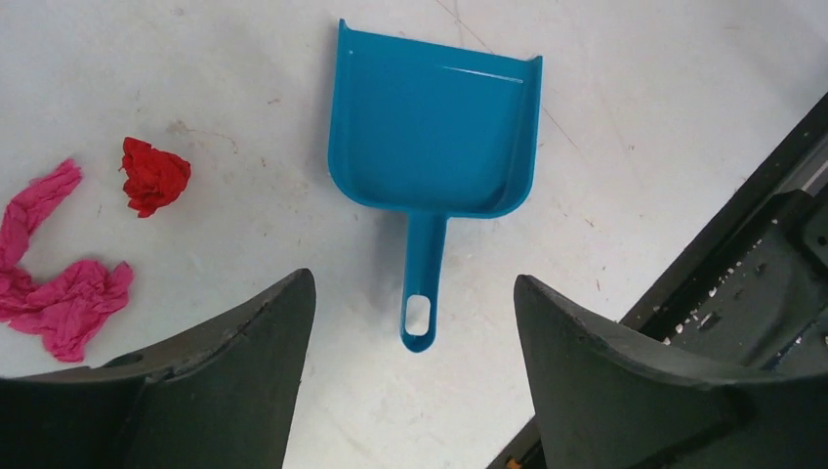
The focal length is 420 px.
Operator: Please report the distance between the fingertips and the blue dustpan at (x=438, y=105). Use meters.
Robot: 0.15 meters
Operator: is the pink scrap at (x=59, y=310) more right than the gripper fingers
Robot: No
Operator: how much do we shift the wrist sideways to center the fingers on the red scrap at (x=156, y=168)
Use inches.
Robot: Left by 5 inches
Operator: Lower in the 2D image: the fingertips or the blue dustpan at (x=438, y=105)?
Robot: The fingertips
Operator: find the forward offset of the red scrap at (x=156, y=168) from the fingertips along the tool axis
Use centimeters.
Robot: 8 centimeters
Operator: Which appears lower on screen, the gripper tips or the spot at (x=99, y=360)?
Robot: The spot at (x=99, y=360)
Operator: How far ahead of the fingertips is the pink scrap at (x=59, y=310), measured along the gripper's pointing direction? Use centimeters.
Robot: 3 centimeters
